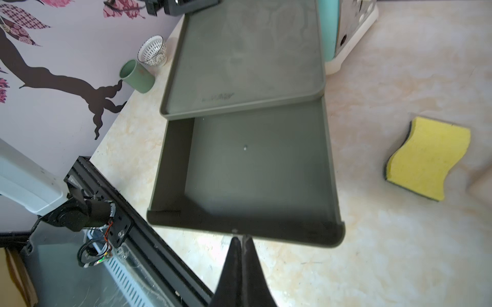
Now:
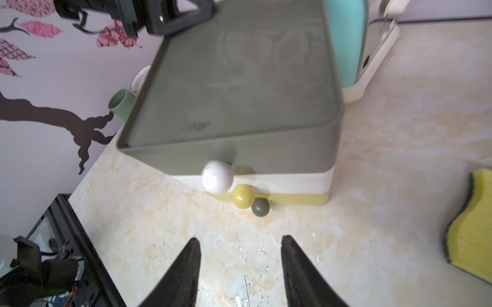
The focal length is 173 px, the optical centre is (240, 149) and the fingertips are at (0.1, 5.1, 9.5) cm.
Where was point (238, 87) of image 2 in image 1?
[246, 61]
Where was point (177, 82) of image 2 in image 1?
[199, 59]
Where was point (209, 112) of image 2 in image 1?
[225, 84]
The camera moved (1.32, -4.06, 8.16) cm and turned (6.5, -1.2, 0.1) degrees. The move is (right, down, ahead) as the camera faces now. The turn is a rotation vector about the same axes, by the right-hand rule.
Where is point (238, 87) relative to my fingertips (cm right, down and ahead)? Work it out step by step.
Match in image 1: (246, 61)
Lens distortion: small, but non-square pixels can throw off triangulation
Depth ≈ 14.8 cm
Right of the camera ≈ -0.2 cm
Down from the camera ≈ -5.0 cm
From the fingertips = (right, down, depth) - fingertips = (-0.2, -5.0, 14.8) - (0.1, 5.1, 9.5) = (-0.3, -10.1, 5.3) cm
If I closed now, would that point be between the fingertips? no
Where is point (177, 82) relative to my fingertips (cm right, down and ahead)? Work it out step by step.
Match in image 1: (199, 59)
Lens distortion: small
Corrected for the turn = (199, 59) rotated by (-6.5, 1.2, -0.1) degrees = (205, 83)
Shift in x = 205 - 177 = 28 px
Pixels from centre = 205 - 240 = -35 px
Depth = (focal length × move right - pixels from centre × move ahead) / shift = (173 × 1.32 - (-35) × 8.16) / 28 = (228.36 - (-285.6)) / 28 = 513.96 / 28 = 18.4 cm
Right of the camera ≈ -6.7 cm
Down from the camera ≈ -6.7 cm
From the fingertips = (right, down, depth) - fingertips = (-6.7, -6.7, 18.4) - (0.1, 5.1, 9.5) = (-6.8, -11.8, 8.9) cm
If I closed now, would that point be between the fingertips? no
